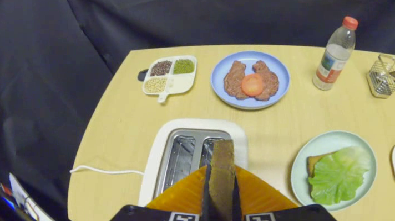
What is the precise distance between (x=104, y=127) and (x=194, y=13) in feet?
1.78

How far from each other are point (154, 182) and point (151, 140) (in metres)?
0.23

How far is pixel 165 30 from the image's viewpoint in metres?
0.65

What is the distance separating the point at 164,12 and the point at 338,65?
620 mm

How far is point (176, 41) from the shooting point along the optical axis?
692 mm

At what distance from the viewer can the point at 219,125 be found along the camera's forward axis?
21.8 centimetres

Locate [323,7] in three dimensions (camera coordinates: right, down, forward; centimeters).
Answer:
(44.9, -42.5, 41.9)

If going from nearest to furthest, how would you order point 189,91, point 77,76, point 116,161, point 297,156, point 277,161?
point 297,156 → point 277,161 → point 116,161 → point 189,91 → point 77,76

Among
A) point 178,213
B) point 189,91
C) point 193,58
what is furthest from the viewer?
point 193,58

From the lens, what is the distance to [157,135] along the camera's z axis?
0.741 feet

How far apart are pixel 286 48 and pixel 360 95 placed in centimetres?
30.5

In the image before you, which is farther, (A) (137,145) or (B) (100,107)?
(B) (100,107)

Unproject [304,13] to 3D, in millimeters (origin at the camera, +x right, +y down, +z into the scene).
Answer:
(382, -403, 471)

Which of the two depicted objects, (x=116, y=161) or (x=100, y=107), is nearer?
(x=116, y=161)

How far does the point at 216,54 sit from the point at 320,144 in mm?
427

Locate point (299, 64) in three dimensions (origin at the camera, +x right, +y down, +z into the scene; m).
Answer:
(0.306, -0.156, 0.460)

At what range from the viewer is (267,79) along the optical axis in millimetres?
426

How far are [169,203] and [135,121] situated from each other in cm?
39.0

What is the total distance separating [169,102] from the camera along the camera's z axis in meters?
0.47

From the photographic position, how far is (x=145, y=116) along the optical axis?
456 mm

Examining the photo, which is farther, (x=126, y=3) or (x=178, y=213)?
(x=126, y=3)

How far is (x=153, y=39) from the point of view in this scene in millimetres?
697

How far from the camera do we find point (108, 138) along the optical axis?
434 millimetres
